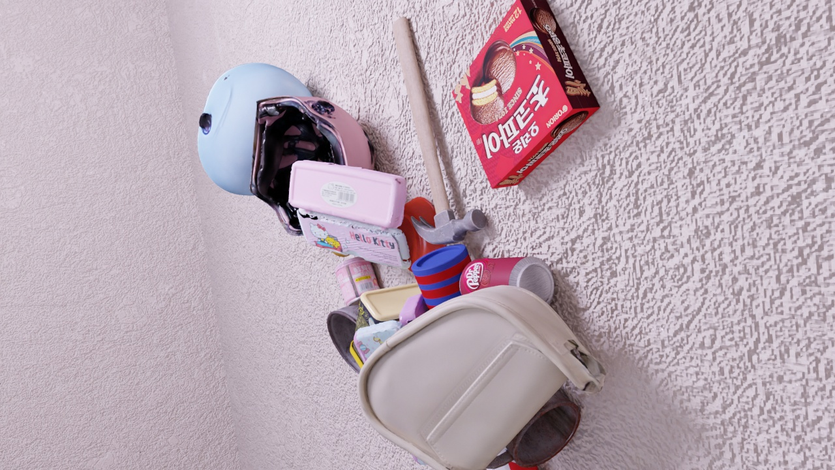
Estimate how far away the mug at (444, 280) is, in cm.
78.6
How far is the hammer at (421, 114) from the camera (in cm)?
81.7
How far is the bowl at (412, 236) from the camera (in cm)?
89.1
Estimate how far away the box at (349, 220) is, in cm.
88.3
